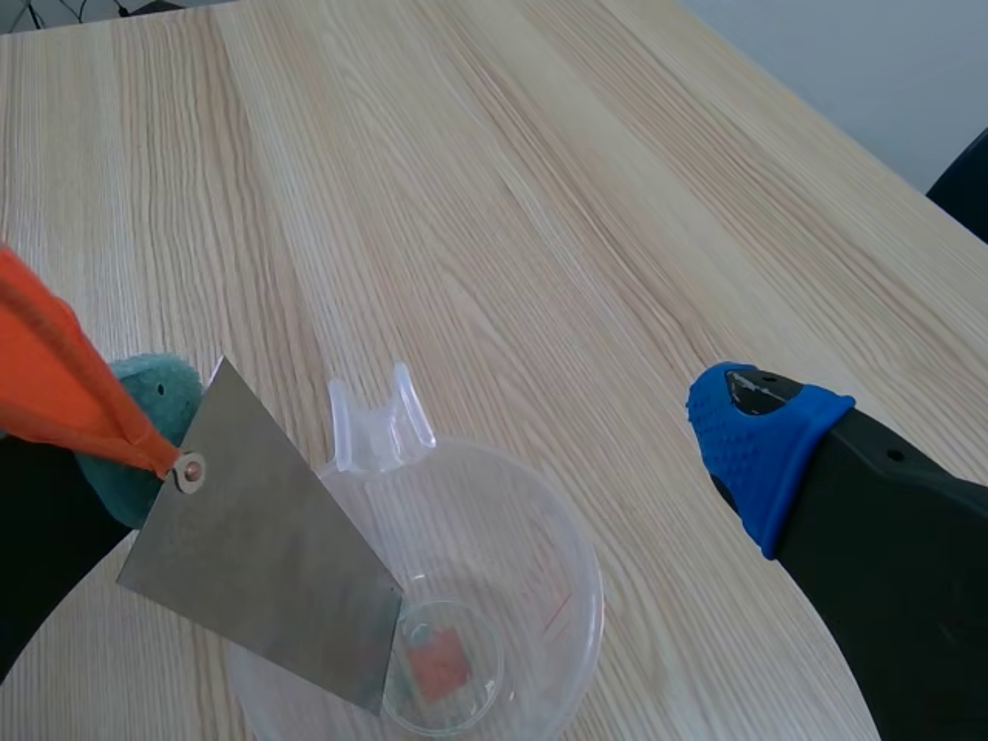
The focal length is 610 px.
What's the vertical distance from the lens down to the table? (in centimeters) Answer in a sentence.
The camera is 25.2 cm above the table.
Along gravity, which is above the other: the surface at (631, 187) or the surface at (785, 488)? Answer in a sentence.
Of the surface at (631, 187) and the surface at (785, 488), the surface at (785, 488) is higher.
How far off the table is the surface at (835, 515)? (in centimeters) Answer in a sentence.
The surface at (835, 515) is 17.6 cm above the table.
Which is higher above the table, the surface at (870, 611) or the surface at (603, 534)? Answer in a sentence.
Of the surface at (870, 611) and the surface at (603, 534), the surface at (870, 611) is higher.
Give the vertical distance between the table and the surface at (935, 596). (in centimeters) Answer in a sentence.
Relative to the table, the height of the surface at (935, 596) is 18.6 cm.
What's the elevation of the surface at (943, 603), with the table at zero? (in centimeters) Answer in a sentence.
Measured up from the table, the surface at (943, 603) is at 18.6 cm.
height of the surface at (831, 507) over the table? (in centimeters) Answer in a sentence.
Measured up from the table, the surface at (831, 507) is at 17.6 cm.
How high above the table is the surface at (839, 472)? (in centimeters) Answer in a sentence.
The surface at (839, 472) is 18.1 cm above the table.
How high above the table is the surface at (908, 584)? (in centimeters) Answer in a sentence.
Relative to the table, the height of the surface at (908, 584) is 18.3 cm.
